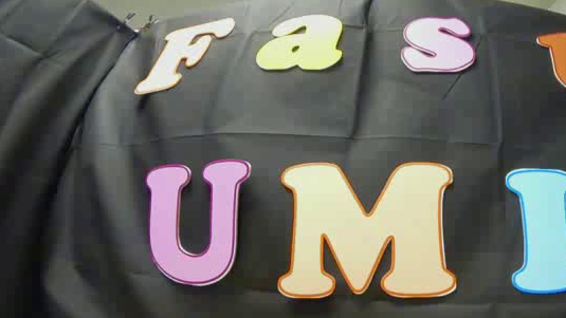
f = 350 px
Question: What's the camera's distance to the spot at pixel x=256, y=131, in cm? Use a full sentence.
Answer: The spot at pixel x=256, y=131 lies at roughly 83.4 cm from the camera.

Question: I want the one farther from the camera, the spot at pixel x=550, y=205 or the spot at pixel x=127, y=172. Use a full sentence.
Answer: Of the spot at pixel x=550, y=205 and the spot at pixel x=127, y=172, the more distant from the viewpoint is the spot at pixel x=127, y=172.

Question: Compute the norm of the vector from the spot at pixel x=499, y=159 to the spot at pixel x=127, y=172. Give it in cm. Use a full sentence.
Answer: As the crow flies, the spot at pixel x=499, y=159 to the spot at pixel x=127, y=172 is 89.1 cm.

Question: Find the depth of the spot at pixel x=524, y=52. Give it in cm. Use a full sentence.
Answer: The distance between the lens and the spot at pixel x=524, y=52 is 74.8 cm.

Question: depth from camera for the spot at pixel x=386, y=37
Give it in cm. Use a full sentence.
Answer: The spot at pixel x=386, y=37 lies at roughly 88.0 cm from the camera.

